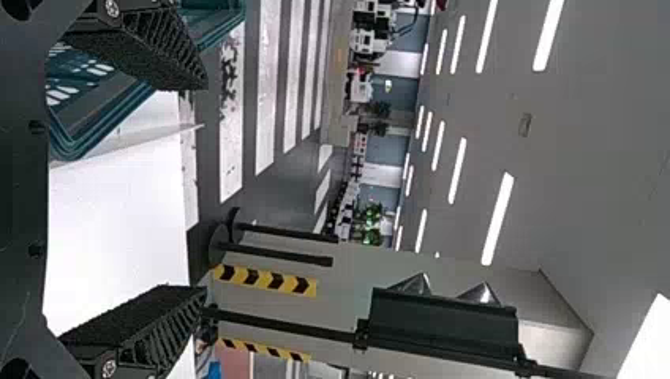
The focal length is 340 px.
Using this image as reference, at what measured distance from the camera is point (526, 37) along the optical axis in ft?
13.340

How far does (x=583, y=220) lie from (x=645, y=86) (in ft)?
3.208

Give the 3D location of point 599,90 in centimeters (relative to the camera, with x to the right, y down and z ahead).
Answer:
(199.3, -73.4, 255.7)

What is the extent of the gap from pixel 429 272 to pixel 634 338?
1306 millimetres

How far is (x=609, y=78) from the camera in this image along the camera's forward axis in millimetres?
2485

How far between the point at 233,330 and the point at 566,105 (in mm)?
3418

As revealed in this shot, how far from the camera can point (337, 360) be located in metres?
2.638

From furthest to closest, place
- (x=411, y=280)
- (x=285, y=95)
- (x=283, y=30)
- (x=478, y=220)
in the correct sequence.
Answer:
(x=478, y=220), (x=285, y=95), (x=283, y=30), (x=411, y=280)

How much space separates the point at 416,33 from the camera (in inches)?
524.04

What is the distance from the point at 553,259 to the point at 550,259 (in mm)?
54

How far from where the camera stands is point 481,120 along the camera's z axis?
5.405 m

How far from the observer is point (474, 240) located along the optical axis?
487.8cm

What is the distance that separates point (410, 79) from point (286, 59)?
1105.7 cm

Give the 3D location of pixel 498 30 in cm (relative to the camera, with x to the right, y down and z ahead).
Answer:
(247.9, -239.0, 516.0)

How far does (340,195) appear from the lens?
12245 mm

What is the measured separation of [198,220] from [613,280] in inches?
107.07

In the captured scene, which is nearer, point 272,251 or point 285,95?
point 272,251

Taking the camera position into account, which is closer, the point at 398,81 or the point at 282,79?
the point at 282,79

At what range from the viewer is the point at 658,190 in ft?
6.356

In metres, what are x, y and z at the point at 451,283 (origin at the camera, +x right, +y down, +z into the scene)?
(0.922, 0.762, 2.719)

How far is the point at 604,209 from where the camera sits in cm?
234.7

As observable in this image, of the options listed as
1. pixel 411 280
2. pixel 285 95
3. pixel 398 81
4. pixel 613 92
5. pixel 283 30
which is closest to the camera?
pixel 411 280

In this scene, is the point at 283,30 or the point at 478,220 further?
the point at 478,220
